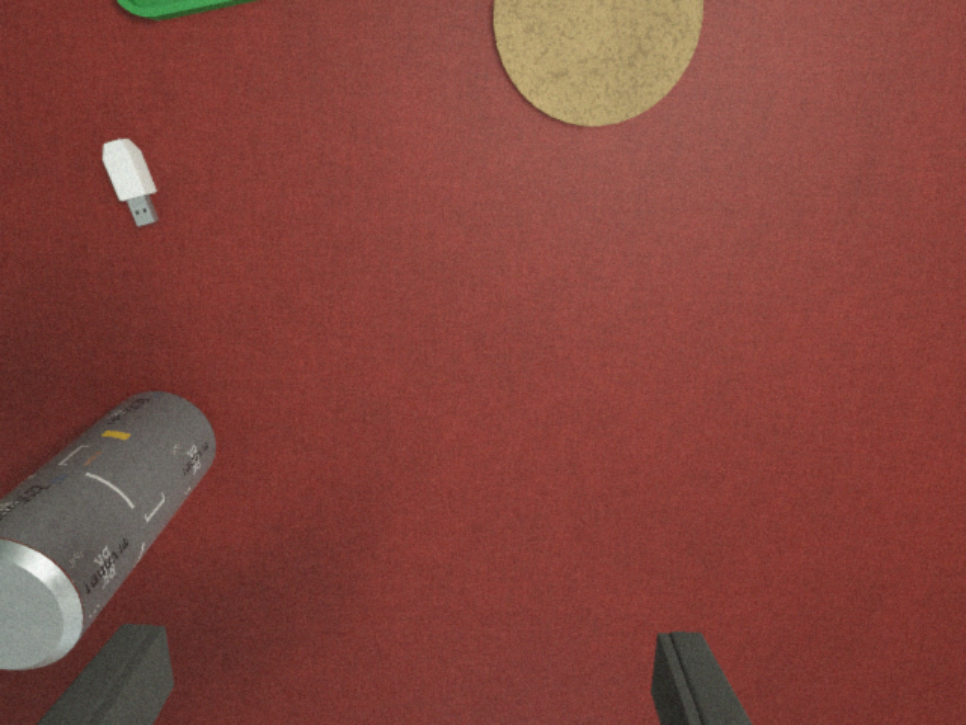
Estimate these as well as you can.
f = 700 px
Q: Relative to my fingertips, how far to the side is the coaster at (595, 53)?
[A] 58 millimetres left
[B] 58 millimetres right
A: [B]
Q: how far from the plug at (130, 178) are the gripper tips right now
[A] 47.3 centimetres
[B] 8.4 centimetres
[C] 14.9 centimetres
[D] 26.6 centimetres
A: [D]
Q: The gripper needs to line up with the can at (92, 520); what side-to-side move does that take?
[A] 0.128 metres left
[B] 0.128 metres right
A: [A]
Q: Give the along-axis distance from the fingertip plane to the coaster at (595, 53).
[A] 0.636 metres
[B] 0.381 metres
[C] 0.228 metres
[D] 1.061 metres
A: [C]
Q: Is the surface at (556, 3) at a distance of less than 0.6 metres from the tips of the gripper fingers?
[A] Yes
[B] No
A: [A]
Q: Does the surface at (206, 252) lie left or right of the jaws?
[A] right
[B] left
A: [B]
